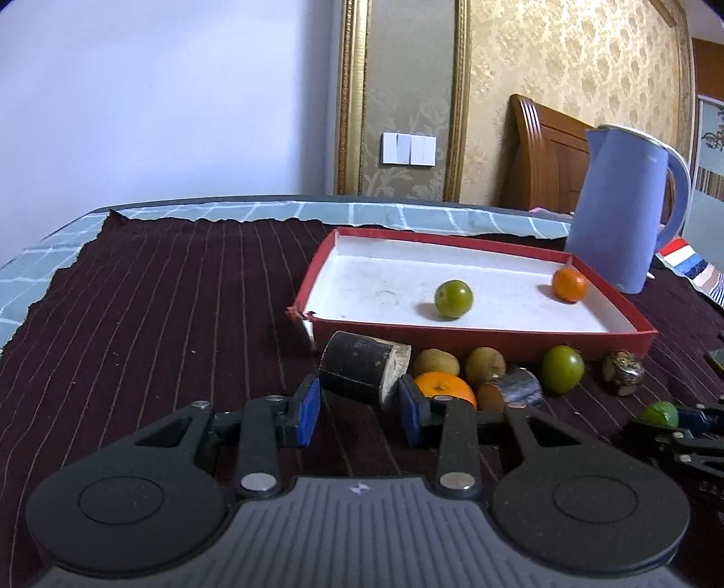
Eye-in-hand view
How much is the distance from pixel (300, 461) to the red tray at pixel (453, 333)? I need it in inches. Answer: 5.0 inches.
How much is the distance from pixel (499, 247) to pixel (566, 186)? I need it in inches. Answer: 39.0 inches.
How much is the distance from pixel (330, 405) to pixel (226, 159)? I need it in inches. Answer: 34.3 inches.
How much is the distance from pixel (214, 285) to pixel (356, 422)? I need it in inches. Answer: 8.6 inches.
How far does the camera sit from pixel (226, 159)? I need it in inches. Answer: 33.5 inches.
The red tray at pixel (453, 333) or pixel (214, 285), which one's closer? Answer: The red tray at pixel (453, 333).
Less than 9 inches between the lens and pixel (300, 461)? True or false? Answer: True.
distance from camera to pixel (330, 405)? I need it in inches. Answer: 8.1 inches.
